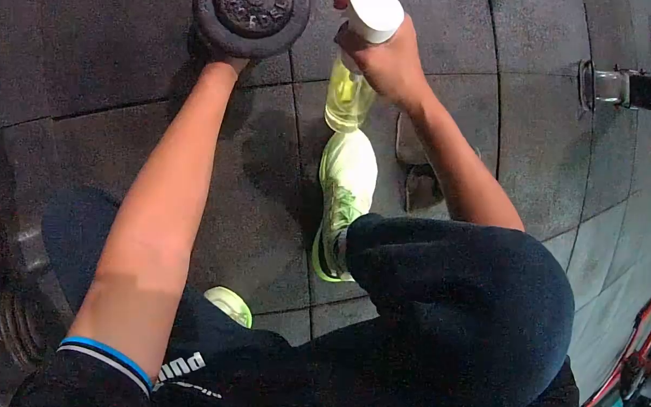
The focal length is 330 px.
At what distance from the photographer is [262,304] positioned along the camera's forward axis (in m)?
0.73

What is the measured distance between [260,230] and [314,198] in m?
0.13

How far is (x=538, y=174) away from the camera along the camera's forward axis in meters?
0.81

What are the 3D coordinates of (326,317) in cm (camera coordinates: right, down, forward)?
(1.1, 27.9, 78.6)

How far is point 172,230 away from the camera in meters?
0.29

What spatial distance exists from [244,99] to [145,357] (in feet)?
1.58

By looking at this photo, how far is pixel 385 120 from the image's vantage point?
0.66 metres

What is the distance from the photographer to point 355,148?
59.4cm

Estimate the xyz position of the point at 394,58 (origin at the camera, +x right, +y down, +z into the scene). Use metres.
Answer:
(0.075, -0.142, 0.310)

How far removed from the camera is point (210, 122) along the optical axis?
340 mm

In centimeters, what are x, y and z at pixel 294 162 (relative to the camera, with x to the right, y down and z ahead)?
(-5.9, -7.9, 63.6)

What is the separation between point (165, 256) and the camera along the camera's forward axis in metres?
0.28

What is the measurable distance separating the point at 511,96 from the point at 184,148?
30.08 inches

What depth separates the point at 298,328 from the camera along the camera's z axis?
77.9 cm

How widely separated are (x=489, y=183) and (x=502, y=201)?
2.9cm

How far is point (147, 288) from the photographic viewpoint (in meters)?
0.23
